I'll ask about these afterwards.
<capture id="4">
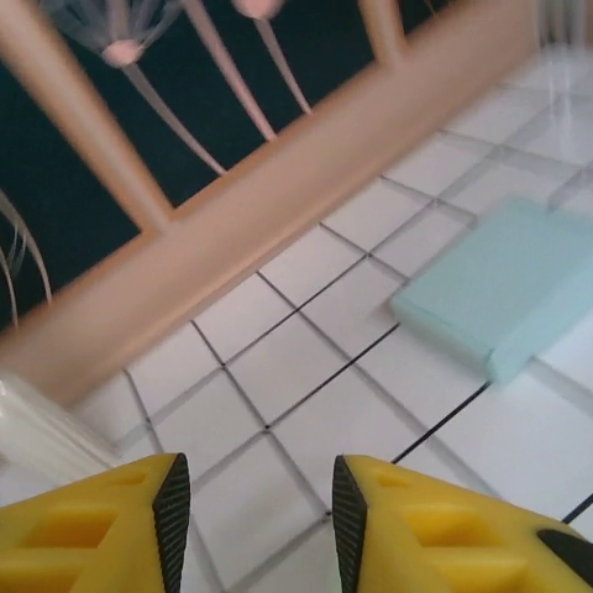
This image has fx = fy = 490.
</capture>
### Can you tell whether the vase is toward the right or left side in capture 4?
Left

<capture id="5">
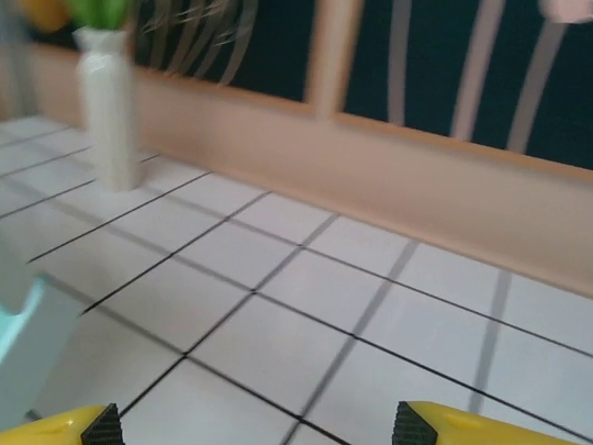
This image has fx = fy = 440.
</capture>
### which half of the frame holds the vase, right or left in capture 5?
Left

